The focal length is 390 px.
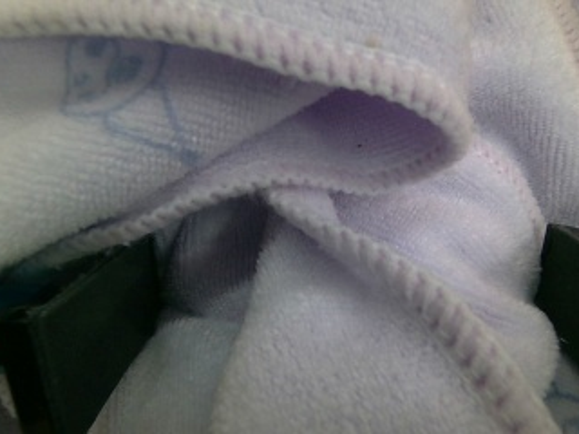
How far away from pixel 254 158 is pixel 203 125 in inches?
0.42

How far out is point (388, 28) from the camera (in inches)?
2.25

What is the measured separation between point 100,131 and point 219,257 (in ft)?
0.108

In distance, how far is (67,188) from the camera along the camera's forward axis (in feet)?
0.212

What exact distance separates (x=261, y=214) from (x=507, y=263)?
0.163 feet

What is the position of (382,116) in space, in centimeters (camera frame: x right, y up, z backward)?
(1.6, 1.7, -6.6)

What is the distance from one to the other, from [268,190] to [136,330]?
0.040 metres

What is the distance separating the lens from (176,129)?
64mm

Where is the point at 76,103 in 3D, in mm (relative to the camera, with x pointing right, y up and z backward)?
(-35, 19, -66)

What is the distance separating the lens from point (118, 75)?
64mm

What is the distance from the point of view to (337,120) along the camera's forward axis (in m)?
0.068

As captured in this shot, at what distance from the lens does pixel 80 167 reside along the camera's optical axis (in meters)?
0.064

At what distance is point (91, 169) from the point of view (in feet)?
0.211

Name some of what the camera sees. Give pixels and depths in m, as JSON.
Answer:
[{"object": "lavender towel", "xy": [357, 245], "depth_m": 0.064}]

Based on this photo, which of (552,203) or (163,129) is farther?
(552,203)

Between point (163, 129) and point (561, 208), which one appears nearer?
point (163, 129)

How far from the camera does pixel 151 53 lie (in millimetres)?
63
